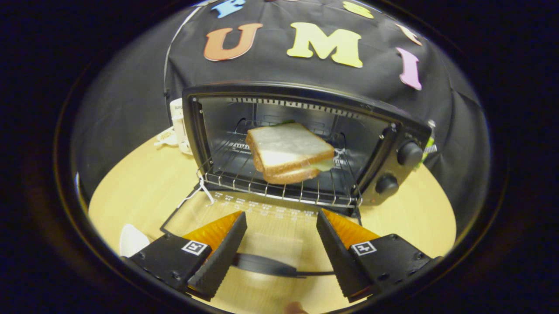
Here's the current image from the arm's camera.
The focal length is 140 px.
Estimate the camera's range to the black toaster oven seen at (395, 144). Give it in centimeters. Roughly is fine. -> 12 centimeters
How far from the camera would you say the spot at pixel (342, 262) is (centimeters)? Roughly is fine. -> 6 centimeters
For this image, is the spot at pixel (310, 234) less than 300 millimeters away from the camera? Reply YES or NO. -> YES
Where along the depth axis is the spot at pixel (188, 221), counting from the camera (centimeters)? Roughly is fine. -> 17 centimeters
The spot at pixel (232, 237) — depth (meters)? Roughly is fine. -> 0.10 meters
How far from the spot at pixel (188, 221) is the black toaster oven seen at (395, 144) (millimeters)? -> 304 millimeters
